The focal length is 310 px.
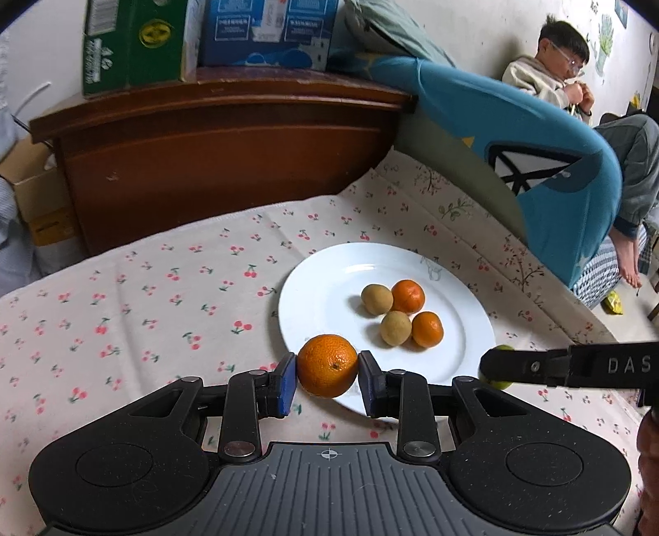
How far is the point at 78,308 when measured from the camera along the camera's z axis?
21.7 centimetres

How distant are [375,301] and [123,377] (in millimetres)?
219

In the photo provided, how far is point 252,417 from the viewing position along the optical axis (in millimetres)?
74

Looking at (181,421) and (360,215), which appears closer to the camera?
(181,421)

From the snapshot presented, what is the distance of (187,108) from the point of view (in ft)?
0.84

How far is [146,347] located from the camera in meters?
0.21

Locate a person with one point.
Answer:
(555, 74)

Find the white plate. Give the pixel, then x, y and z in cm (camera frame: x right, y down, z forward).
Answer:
[321,297], at (-0.8, 1.2, 28.0)

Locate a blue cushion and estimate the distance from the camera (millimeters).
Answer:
[535,165], 249 millimeters

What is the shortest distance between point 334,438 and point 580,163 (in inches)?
12.73

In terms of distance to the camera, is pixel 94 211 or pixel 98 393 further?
pixel 94 211

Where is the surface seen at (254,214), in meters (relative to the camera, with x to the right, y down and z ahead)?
(-0.092, -0.085, 0.358)

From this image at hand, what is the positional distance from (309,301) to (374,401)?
0.570 feet

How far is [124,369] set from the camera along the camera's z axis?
7.60 inches

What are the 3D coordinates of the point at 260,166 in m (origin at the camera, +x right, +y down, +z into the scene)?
(-0.088, -0.149, 0.361)

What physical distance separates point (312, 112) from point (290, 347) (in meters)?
0.28

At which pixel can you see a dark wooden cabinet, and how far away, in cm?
(222, 153), 32.4 cm

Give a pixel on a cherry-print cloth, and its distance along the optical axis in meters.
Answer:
[144,313], 0.232 meters

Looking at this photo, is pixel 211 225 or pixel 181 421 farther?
pixel 211 225

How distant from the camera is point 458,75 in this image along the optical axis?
11.89 inches

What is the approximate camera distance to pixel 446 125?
337 millimetres

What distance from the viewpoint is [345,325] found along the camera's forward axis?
26.3 cm
